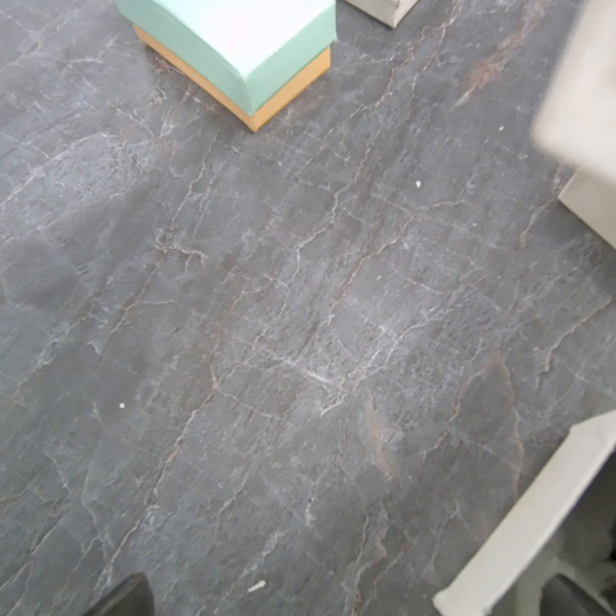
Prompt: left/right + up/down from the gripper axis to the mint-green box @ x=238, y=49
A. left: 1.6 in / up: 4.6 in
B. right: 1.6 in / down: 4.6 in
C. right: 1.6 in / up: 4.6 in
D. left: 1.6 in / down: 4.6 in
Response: A. left: 1.6 in / up: 4.6 in

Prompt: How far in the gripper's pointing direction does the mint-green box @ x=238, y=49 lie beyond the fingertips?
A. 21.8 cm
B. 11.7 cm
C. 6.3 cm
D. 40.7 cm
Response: B. 11.7 cm

